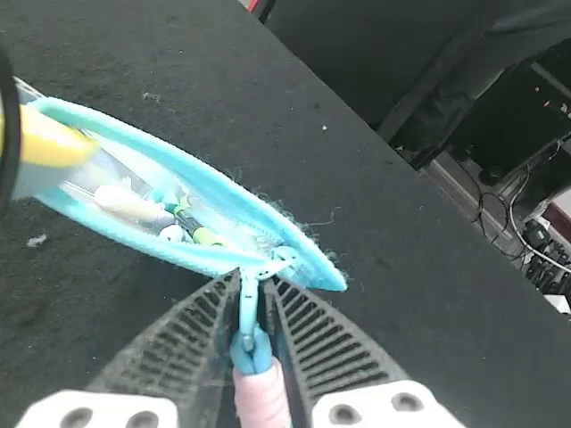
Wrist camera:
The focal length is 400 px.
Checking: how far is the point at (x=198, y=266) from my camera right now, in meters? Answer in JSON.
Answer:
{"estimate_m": 0.149}
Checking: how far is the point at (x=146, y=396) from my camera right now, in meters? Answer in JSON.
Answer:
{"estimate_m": 0.080}
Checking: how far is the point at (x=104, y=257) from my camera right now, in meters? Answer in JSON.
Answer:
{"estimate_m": 0.309}
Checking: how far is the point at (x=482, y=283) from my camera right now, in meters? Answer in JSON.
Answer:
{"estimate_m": 0.422}
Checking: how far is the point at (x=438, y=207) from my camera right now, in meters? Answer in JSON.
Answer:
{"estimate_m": 0.455}
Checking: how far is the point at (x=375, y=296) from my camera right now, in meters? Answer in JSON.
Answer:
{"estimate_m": 0.372}
